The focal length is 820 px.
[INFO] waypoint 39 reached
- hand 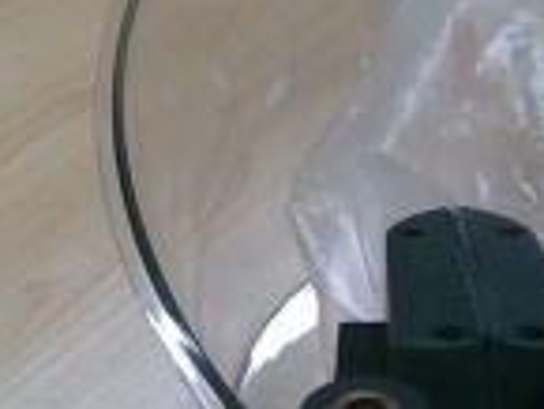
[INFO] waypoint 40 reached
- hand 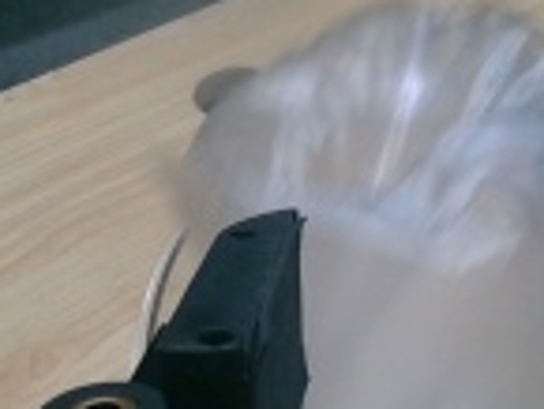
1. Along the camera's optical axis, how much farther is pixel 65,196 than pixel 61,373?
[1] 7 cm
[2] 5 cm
[1]
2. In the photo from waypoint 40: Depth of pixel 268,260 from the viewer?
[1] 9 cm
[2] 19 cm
[1]
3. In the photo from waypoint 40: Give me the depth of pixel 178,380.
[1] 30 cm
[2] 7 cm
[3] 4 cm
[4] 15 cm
[2]
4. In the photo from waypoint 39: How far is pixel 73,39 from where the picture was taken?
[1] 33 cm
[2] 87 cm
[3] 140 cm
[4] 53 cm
[1]
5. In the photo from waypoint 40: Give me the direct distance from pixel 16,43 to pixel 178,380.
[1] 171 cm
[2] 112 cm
[1]
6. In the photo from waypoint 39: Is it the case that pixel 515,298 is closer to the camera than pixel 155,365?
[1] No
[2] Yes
[2]
